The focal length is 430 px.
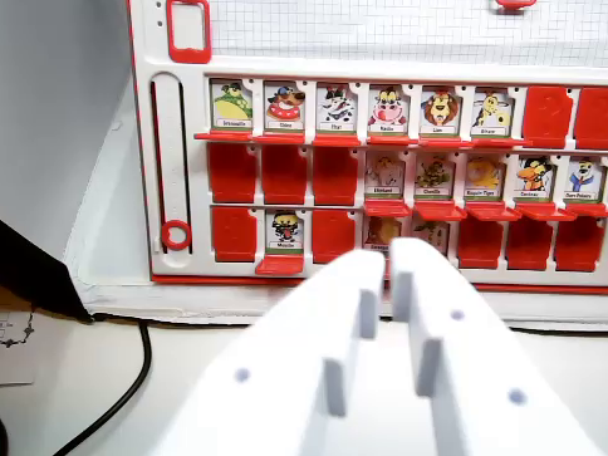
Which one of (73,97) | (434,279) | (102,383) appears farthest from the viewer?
(73,97)

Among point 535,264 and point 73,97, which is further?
point 73,97

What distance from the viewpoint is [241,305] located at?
29.8cm

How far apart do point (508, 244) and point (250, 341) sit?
251 millimetres

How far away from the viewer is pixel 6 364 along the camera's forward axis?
295 millimetres

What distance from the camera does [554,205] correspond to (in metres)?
0.270

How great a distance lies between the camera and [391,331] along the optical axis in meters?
0.301

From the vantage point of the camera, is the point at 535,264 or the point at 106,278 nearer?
the point at 535,264

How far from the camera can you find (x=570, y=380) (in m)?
0.271

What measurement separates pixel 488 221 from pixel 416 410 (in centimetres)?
12.7

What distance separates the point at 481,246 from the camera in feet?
0.918

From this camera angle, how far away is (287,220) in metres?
0.290

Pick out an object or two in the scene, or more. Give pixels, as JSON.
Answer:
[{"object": "red ring", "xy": [175, 234]}, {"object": "black cable", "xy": [128, 392]}]

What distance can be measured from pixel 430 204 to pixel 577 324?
13.2cm

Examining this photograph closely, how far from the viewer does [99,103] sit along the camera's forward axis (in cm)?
35.6

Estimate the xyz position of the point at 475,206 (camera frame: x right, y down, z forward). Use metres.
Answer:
(0.110, -0.014, 0.272)

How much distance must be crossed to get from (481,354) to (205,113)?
23.4cm

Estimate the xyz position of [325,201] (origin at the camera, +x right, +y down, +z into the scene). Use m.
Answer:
(0.014, -0.017, 0.276)
